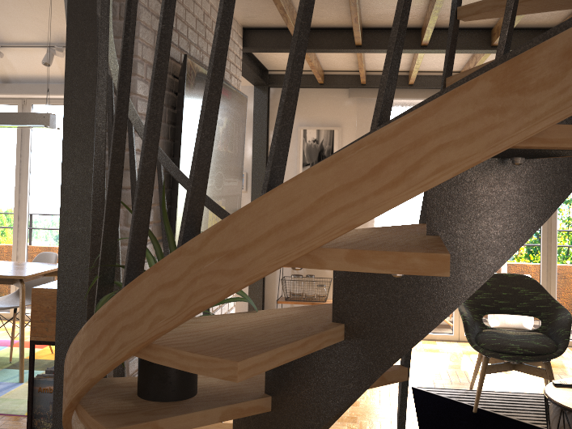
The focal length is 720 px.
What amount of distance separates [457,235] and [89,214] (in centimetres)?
146

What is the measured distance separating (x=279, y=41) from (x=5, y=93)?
348 cm

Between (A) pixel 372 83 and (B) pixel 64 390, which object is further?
(A) pixel 372 83

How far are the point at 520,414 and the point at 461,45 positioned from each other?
242 cm

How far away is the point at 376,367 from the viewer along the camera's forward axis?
1.76 m

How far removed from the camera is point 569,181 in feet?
5.66

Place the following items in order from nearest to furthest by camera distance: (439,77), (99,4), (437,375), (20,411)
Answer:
1. (99,4)
2. (20,411)
3. (437,375)
4. (439,77)

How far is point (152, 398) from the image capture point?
74.5 inches

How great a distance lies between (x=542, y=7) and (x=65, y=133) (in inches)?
66.5

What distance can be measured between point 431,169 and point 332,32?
12.1 ft

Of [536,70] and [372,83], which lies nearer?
[536,70]

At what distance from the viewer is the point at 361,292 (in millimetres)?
1769

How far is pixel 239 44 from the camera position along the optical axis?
465 centimetres

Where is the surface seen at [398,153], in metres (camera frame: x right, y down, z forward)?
(0.20, -0.11, 1.24)

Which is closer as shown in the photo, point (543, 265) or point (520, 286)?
point (520, 286)

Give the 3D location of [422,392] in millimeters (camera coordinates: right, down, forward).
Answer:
(964, 1252, 5146)

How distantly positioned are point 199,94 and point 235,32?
4.47 feet

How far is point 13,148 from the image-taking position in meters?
7.36

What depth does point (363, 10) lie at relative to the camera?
422 centimetres

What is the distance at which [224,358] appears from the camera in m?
1.42

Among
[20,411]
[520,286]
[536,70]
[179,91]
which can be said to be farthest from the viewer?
[520,286]

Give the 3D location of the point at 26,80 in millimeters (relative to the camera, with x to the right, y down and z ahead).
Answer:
(-2556, -1318, 7015)

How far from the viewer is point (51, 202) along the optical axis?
732 cm
